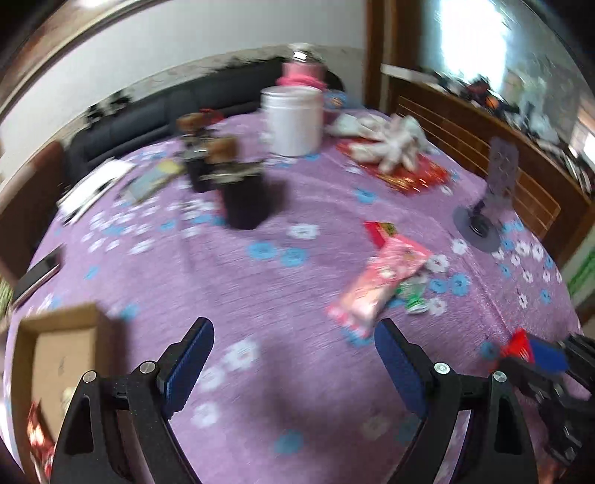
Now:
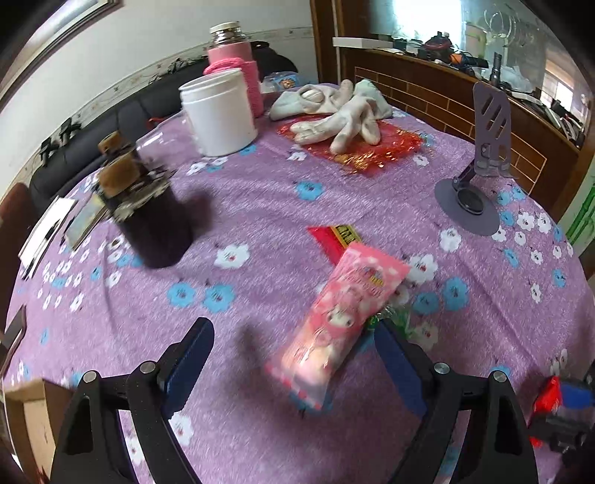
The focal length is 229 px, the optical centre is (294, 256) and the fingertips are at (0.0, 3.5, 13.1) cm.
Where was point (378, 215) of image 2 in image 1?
[411, 222]
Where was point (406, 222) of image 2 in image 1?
[430, 230]
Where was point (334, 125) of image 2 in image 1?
[384, 151]
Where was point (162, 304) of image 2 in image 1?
[242, 255]
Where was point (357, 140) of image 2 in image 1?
[399, 166]
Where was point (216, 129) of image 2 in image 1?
[292, 134]
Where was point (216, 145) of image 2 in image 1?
[289, 147]
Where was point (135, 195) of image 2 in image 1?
[234, 168]
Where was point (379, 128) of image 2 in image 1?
[418, 160]
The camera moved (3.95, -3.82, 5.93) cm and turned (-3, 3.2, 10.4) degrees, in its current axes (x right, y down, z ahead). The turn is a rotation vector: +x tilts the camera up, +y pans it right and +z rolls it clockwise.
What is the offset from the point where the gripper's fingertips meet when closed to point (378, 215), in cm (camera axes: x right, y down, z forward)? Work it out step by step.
Match in image 1: (411, 222)
Lens distortion: too large to triangulate
Depth ≈ 16.7 cm
Right of the camera ≈ 6.5 cm
Down from the camera ≈ -3.2 cm
Offset = (right, down, depth) - fingertips = (6.5, -3.2, 16.7) - (0.0, 3.5, 13.1) = (6.5, -6.7, 3.6) cm
Between the fingers? no
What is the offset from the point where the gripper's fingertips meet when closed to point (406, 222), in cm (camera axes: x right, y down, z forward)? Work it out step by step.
Match in image 1: (430, 230)
Lens distortion: too large to triangulate
Depth ≈ 16.0 cm
Right of the camera ≈ 8.7 cm
Down from the camera ≈ -2.6 cm
Offset = (right, down, depth) - fingertips = (8.7, -2.6, 16.0) - (0.0, 3.5, 13.1) = (8.7, -6.1, 2.9) cm
Between the fingers? no
